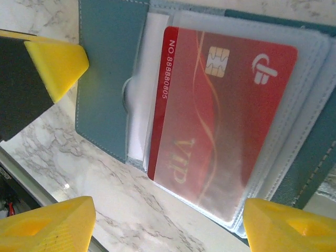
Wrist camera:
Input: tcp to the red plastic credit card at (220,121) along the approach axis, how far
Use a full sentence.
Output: The fingertips would come level with the red plastic credit card at (220,121) after a forward move of 11 mm.
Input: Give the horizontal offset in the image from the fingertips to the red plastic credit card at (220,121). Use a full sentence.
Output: Centering the tool tip on the red plastic credit card at (220,121) calls for a sideways translation of 22 mm right.
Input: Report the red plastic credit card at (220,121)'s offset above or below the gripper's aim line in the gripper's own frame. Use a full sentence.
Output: In the gripper's frame, the red plastic credit card at (220,121) sits relative to its pointing line, up or down, at 38 mm up.
